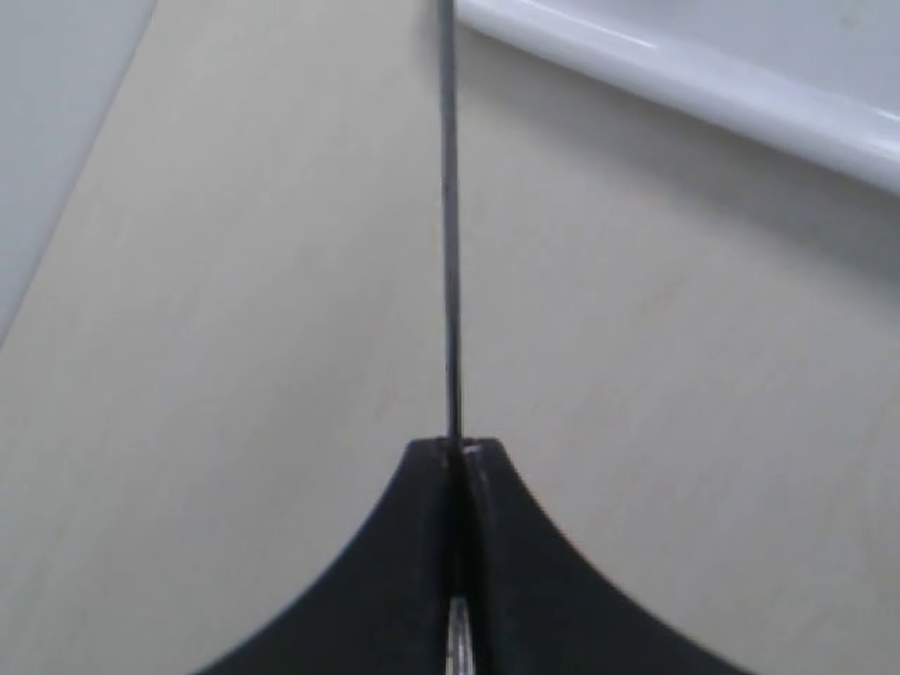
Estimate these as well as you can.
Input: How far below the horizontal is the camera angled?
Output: 58°.
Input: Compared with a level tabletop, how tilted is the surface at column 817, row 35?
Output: 2°.
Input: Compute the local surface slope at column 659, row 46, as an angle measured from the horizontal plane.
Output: 23°.
